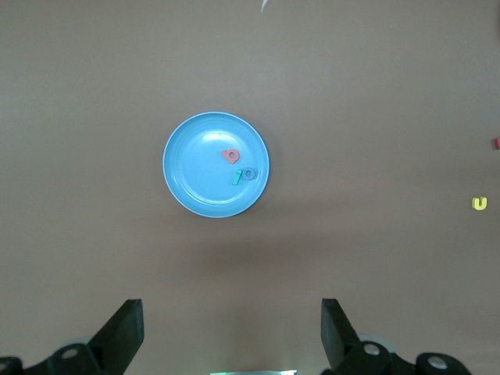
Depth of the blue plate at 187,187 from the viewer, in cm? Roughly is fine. 59 cm
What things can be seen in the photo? Blue plate, small colored letters, black gripper fingers
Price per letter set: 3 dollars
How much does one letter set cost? One letter set costs 3 dollars.
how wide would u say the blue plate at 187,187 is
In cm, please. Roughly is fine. 20 cm
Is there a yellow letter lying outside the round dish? Yes, on the right
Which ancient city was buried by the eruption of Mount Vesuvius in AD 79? Pompeii was buried by the eruption of Mount Vesuvius in AD 79.
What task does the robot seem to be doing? Sorting small letters onto a dish
